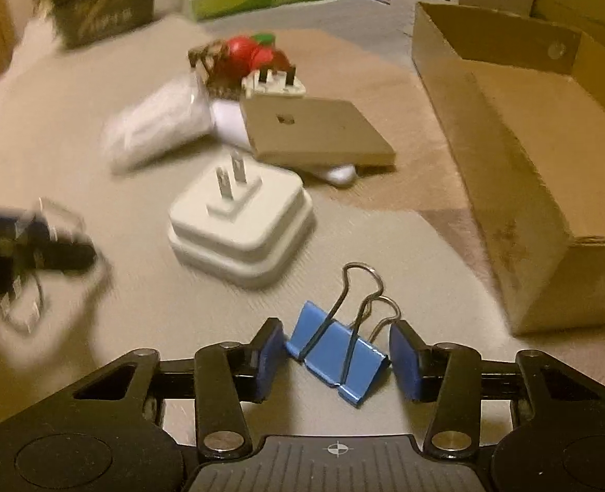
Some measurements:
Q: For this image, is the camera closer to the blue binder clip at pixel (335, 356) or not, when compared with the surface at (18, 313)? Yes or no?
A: yes
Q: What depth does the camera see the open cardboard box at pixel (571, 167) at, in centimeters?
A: 24.2 centimeters
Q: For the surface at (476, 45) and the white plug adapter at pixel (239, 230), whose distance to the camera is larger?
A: the surface at (476, 45)
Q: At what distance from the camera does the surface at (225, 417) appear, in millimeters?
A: 66 millimeters
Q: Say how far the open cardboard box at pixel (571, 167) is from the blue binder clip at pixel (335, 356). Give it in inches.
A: 9.3 inches
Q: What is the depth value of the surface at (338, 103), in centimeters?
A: 28.1 centimeters
